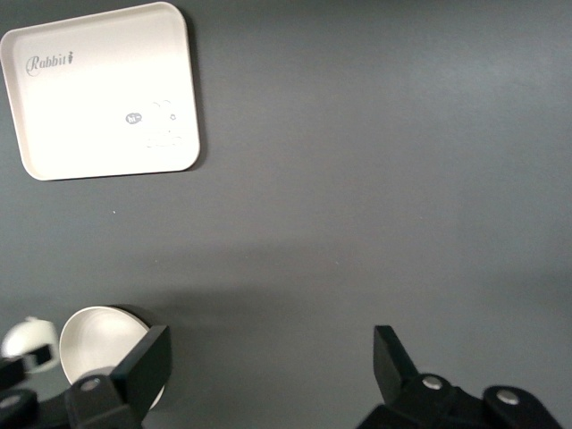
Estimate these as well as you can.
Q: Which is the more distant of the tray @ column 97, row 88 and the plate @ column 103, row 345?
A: the plate
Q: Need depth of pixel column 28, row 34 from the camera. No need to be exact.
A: 20 inches
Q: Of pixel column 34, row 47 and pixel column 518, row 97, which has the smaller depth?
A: pixel column 518, row 97
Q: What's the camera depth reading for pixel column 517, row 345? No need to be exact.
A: 18 inches
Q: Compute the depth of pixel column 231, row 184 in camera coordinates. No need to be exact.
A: 19 inches
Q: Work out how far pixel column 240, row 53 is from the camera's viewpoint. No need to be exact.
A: 18 inches
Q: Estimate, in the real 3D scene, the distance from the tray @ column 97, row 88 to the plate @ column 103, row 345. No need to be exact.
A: 17 inches
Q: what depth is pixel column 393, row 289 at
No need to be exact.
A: 19 inches
